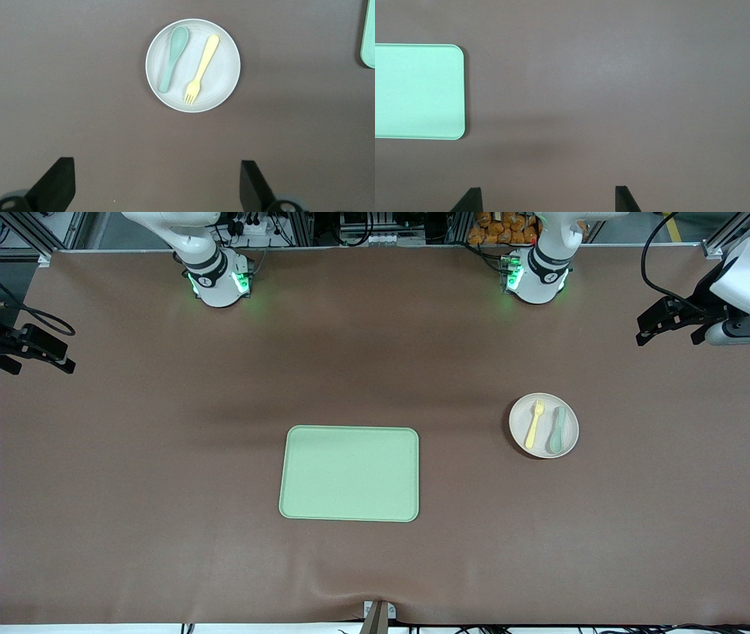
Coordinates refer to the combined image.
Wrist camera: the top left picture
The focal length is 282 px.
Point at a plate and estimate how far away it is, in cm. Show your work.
Position in the image: (223, 67)
Opposite edges: (145, 65), (240, 65)
Apparent size = 240 - 145 = 95 px
Physical size ≈ 20.2 cm
Depth = focal length · physical size / apparent size = 282 · 20.2 / 95 = 60.0 cm
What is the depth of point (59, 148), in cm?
65.5
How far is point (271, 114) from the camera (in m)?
0.63
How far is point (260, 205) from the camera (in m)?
0.12
